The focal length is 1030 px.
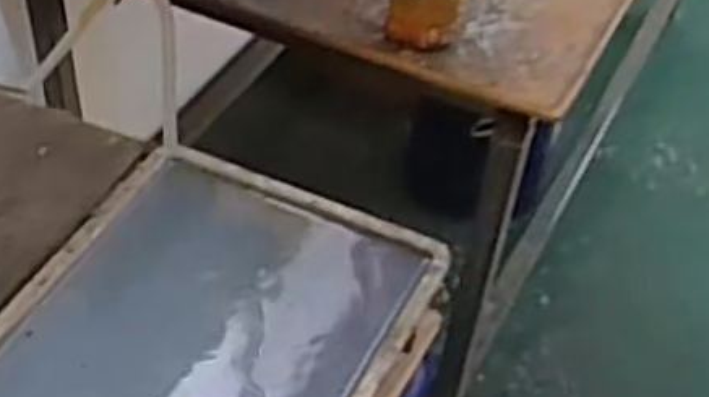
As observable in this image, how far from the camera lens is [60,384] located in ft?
2.54

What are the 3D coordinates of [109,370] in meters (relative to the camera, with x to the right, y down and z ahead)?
(-0.193, 0.135, 0.788)

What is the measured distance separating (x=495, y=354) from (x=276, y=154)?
0.61m

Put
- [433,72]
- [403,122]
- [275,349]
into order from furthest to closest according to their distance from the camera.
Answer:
1. [403,122]
2. [433,72]
3. [275,349]

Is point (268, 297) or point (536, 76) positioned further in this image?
point (536, 76)

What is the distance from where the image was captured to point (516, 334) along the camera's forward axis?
6.634ft

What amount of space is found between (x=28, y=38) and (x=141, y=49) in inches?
12.96

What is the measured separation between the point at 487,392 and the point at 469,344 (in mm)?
335

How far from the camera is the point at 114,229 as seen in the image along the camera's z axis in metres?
0.88

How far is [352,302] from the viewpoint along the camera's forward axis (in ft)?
2.75

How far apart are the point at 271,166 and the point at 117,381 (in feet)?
4.61

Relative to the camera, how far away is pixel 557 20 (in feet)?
4.31

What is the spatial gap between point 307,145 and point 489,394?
2.072 ft

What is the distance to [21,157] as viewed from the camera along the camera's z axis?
104.0cm

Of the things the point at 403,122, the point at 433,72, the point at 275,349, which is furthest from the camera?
the point at 403,122

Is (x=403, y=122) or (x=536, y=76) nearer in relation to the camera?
(x=536, y=76)

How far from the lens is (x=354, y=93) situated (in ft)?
6.87

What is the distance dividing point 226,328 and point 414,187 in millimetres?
1463

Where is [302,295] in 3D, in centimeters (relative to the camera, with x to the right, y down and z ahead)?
(-4.4, 8.2, 85.6)

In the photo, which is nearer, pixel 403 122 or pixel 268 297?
pixel 268 297

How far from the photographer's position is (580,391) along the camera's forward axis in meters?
1.94

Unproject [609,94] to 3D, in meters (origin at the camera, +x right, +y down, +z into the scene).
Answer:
(0.589, -0.237, 2.468)

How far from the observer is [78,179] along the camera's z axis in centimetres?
101.5
